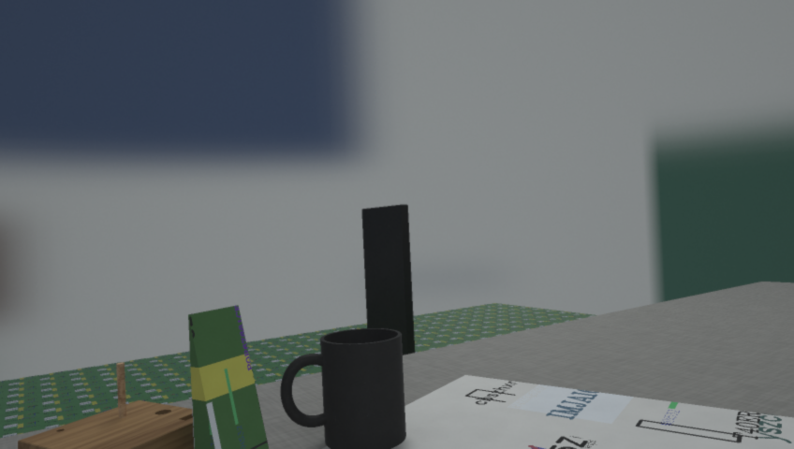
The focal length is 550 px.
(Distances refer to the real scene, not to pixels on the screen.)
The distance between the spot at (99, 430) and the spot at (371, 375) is 199 millimeters.
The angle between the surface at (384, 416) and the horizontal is 90 deg.
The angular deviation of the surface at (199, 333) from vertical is 13 deg.
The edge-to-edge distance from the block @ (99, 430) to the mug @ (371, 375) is 99 millimeters.
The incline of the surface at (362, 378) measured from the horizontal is 90 deg.
